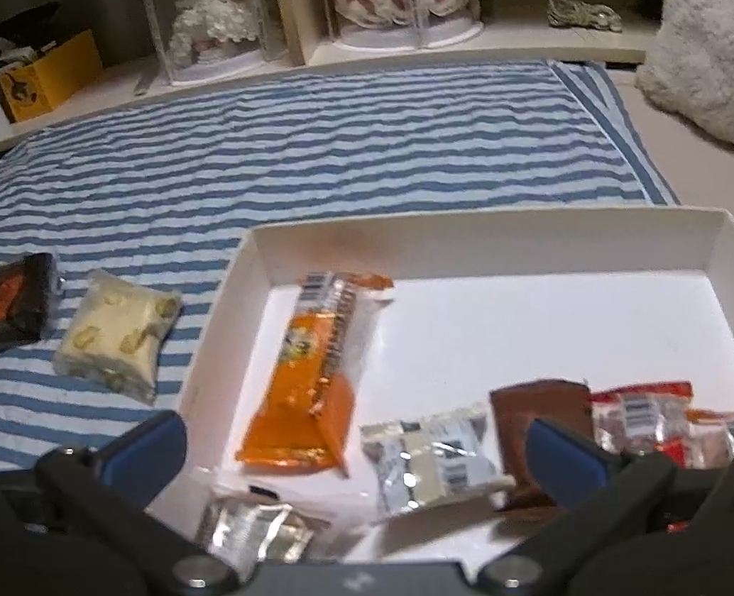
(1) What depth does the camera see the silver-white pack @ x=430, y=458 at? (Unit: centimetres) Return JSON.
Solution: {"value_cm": 22.8}
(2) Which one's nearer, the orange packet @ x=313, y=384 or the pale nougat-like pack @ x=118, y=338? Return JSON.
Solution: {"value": "orange packet"}
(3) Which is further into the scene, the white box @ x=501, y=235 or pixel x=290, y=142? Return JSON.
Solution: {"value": "pixel x=290, y=142"}
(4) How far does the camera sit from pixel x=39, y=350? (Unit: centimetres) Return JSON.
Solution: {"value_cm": 33.8}
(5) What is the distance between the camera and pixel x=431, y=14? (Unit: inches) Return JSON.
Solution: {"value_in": 22.1}
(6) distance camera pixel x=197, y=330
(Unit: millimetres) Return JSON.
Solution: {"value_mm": 342}
